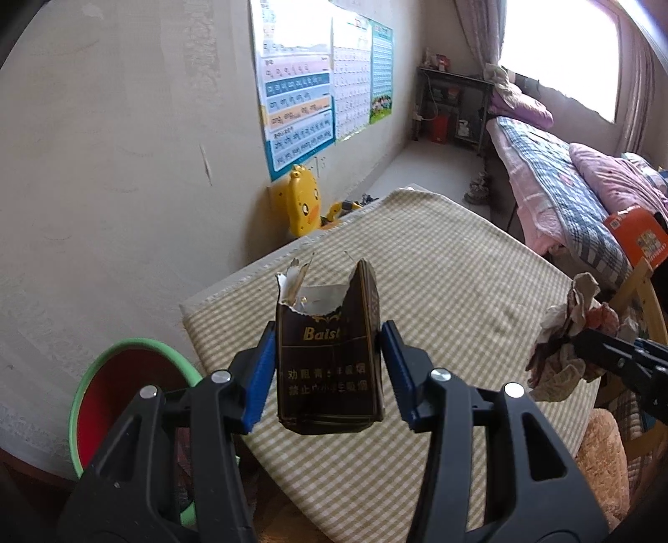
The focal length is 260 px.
Is the gap between the camera and the spot at <129, 234> smaller than 20 cm? Answer yes or no.
Answer:
No.
Compute the depth difference, the spot at <206, 151> minus the spot at <539, 353>.
Answer:
35.9 cm.
Need to know if the spot at <417, 322> is further from the camera than the spot at <177, 161>. Answer yes or no.
Answer:
No.
Tell me how far into the scene the spot at <424, 115> sits, measured from the camera.
Answer:
205.0 cm.
Tell me how far into the scene the spot at <419, 64> sits, measured from the camera.
Answer:
174.6 cm.
Tell me the distance between the spot at <177, 161> and the spot at <424, 115>.
Answer:
235.1 cm.
